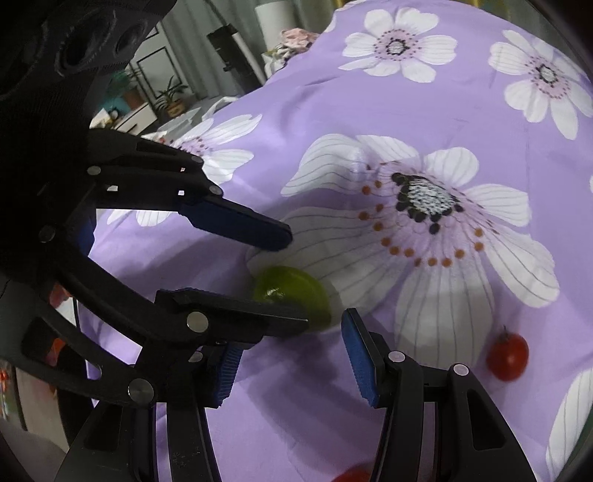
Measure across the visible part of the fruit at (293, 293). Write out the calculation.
True span: about 4.5 cm
Edges: (258, 275), (331, 312)
Apparent span = sqrt((331 - 258)^2 + (312 - 275)^2) = 82 px
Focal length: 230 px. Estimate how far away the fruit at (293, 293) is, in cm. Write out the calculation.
Depth = focal length * true span / apparent span = 230 * 4.5 / 82 = 12.6 cm
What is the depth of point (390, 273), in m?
0.135
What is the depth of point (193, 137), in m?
0.297
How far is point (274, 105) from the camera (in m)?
0.277
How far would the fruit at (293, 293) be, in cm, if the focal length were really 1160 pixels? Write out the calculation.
Depth = focal length * true span / apparent span = 1160 * 4.5 / 82 = 63.7 cm
